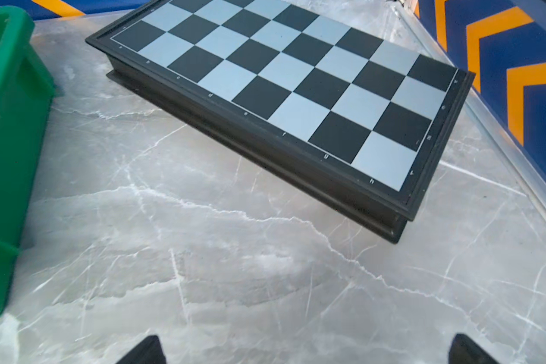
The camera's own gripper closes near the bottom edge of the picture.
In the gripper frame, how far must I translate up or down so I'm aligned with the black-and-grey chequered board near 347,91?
up by 4.6cm
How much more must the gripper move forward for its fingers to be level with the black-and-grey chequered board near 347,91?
roughly 18.3cm
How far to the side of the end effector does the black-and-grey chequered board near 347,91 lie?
right by 3.2cm
